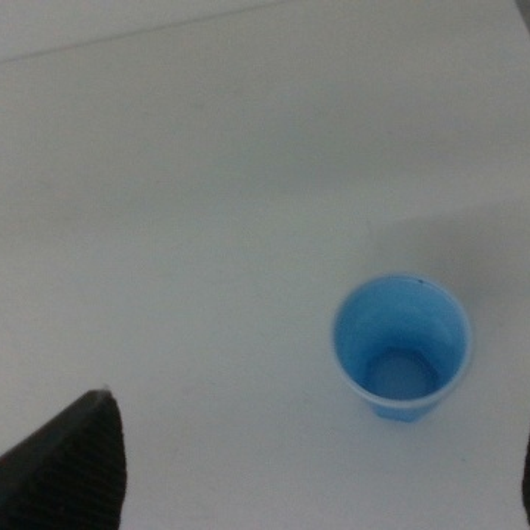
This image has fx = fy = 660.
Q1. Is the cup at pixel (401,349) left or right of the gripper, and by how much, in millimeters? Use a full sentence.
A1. Centering the tool tip on the cup at pixel (401,349) calls for a sideways translation of 62mm right.

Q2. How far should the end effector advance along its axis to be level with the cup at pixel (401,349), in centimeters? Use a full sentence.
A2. For the fingertips to be even with the cup at pixel (401,349), the arm must advance 26.0cm.

